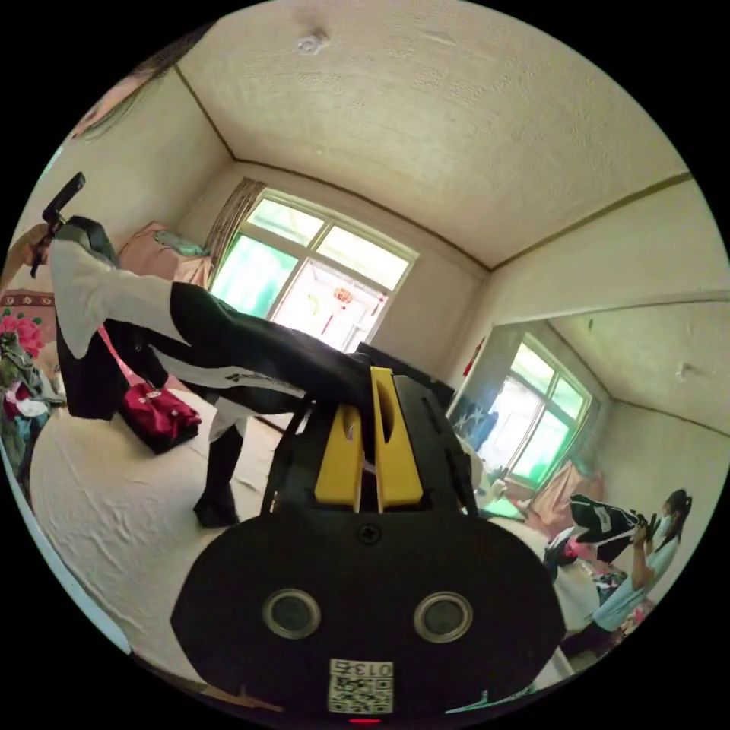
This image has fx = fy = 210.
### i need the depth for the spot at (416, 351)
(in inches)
~65.8 inches

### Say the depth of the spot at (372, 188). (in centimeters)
~138.9 centimeters

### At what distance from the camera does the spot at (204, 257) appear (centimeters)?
~135.1 centimeters

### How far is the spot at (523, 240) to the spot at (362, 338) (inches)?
~58.8 inches

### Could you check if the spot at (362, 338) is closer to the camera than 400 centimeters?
yes

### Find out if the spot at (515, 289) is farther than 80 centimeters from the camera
yes

